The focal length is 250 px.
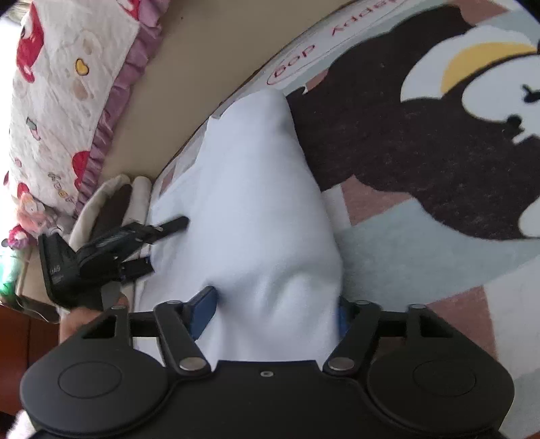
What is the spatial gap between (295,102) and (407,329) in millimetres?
269

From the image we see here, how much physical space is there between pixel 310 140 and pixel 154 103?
387mm

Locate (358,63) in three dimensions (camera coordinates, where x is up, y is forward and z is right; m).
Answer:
(0.184, 0.211, 0.095)

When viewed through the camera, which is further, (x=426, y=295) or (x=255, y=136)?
(x=255, y=136)

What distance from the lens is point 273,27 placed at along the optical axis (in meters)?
0.315

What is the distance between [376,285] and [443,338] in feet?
0.260

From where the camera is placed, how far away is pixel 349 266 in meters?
0.158

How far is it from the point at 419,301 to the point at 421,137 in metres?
0.110

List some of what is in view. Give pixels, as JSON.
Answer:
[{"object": "frilled cartoon bedspread", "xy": [68, 84]}]

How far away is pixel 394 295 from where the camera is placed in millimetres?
129

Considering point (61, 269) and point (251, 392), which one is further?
point (61, 269)

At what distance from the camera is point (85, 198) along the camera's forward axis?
25.57 inches

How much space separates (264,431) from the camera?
3.8cm

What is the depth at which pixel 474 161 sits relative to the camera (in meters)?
0.111

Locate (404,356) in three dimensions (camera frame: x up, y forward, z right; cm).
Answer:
(-3.3, 5.6, 3.7)

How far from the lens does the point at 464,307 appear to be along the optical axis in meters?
0.098

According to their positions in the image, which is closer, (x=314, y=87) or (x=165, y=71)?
(x=314, y=87)

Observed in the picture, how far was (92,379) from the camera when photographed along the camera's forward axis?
0.043 m
